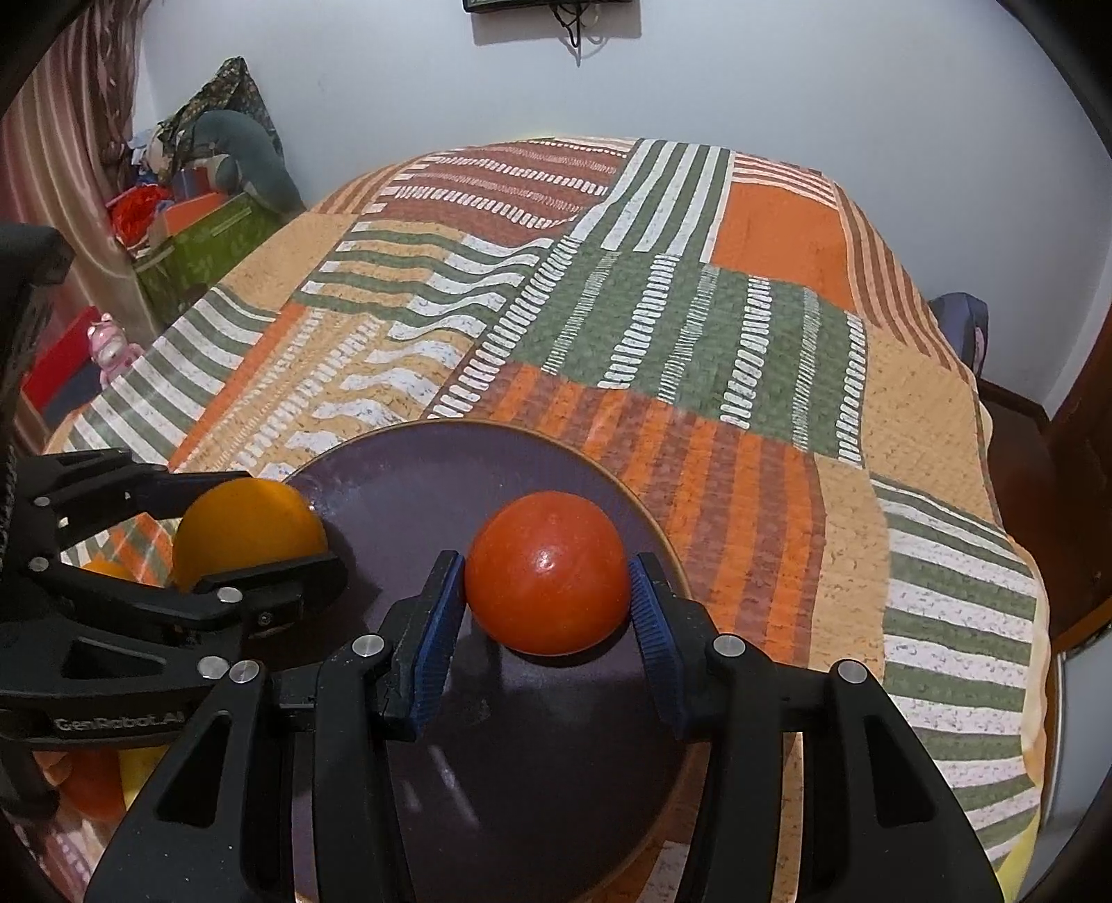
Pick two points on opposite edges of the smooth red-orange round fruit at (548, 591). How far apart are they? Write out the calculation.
Real size ≈ 4.3 cm
Opposite edges: (534, 493), (557, 655)
Size in pixels = √((557 - 534)² + (655 - 493)²) = 164 px
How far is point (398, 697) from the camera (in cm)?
6.4
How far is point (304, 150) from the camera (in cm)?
95.9
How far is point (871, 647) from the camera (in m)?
0.112
